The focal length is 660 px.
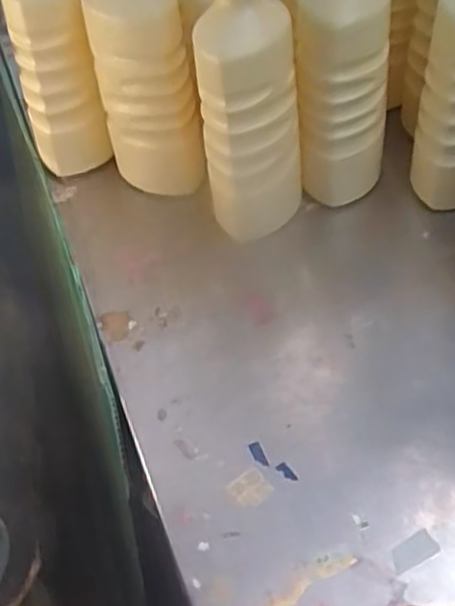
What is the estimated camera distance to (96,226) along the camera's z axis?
1.927ft

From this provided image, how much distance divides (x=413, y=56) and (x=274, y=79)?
22.6cm

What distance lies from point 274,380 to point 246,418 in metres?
0.036

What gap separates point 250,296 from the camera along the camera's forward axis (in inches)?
20.69

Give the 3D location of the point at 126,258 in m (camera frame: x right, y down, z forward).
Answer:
(-0.085, -0.038, 0.565)

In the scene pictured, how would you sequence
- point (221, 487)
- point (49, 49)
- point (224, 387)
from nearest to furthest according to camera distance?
point (221, 487) → point (224, 387) → point (49, 49)

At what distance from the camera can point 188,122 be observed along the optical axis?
54.7cm

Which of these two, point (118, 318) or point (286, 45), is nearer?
point (286, 45)

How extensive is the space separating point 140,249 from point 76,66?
15.7 cm

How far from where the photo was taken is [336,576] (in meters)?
0.377

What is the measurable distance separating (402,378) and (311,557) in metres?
0.144

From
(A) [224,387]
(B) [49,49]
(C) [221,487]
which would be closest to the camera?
(C) [221,487]

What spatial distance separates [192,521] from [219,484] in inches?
1.10

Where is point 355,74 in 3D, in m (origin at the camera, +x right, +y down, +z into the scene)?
(0.096, -0.172, 0.483)

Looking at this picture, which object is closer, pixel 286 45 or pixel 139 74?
pixel 286 45

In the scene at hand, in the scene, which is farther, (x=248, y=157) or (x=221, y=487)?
(x=248, y=157)

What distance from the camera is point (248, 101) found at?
0.470 metres

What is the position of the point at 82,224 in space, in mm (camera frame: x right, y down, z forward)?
(-128, -70, 593)

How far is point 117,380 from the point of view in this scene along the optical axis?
46.9 cm

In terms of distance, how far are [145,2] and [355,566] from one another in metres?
0.401

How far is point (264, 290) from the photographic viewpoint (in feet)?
1.735

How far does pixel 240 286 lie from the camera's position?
0.534 m

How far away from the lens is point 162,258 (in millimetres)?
560
